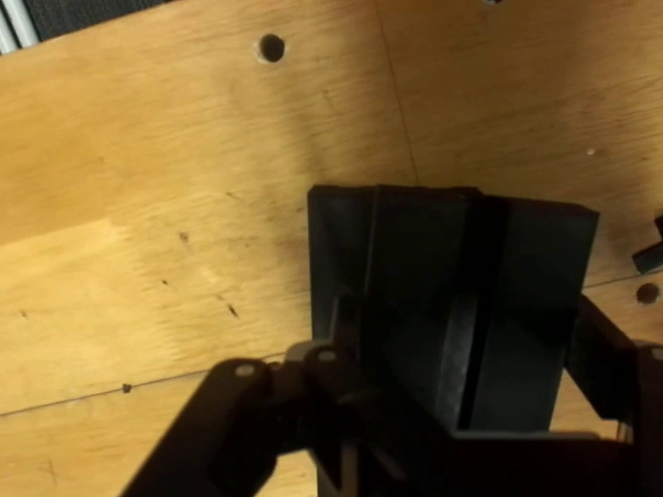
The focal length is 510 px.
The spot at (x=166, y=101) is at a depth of 0.194 metres.
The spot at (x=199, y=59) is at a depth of 0.188 metres.
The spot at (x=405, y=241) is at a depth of 0.140 metres.
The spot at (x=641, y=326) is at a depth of 0.202 metres.
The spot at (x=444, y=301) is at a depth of 0.143 metres.
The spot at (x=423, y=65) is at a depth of 0.180 metres.
